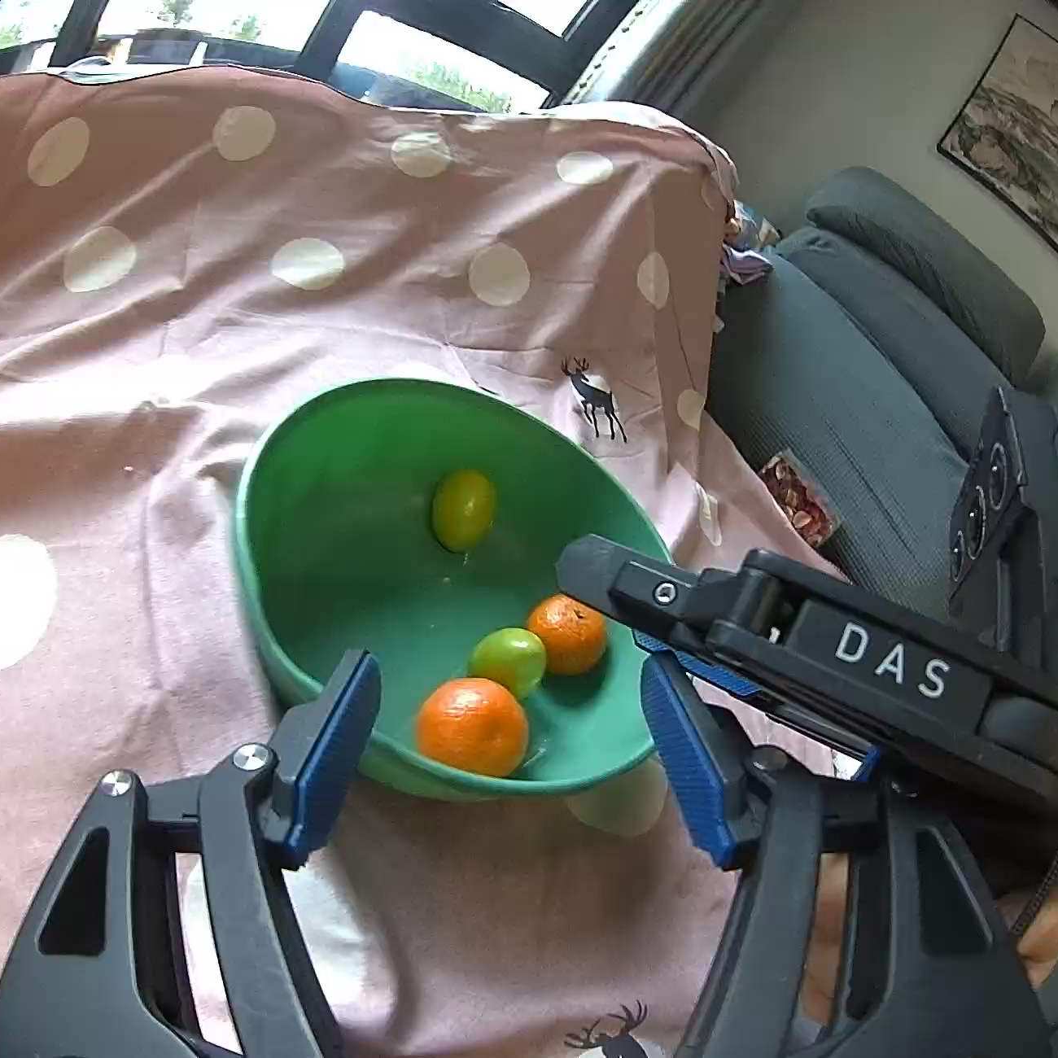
Measure the width of the yellow-green fruit seen at column 465, row 509 from the image. In millimeters, please.
Answer: 36
Range to the green fruit seen at column 509, row 660, in millimeters?
Answer: 212
Find which of the grey sofa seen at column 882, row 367 and the pink spotted cloth lies farther from the camera.
Answer: grey sofa
What's the z-distance of the snack packet from the camera, in millimeters?
Answer: 547
Give the depth of the yellow-green fruit seen at column 465, row 509 relative to the camera. In millimeters, please.
Answer: 274
